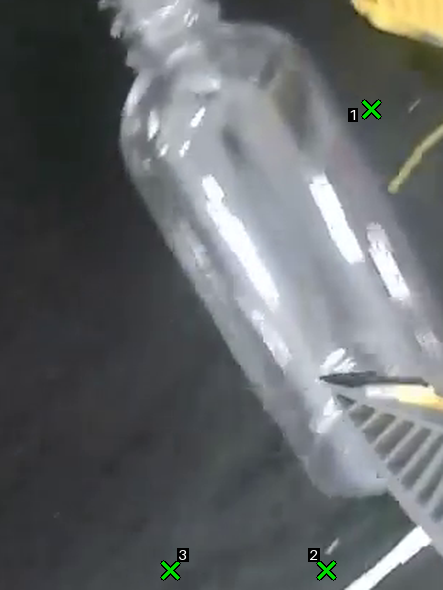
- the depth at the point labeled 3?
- 15.5 cm
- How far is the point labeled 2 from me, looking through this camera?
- 16.8 cm
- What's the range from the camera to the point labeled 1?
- 16.3 cm
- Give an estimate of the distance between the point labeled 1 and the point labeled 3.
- 12.4 cm
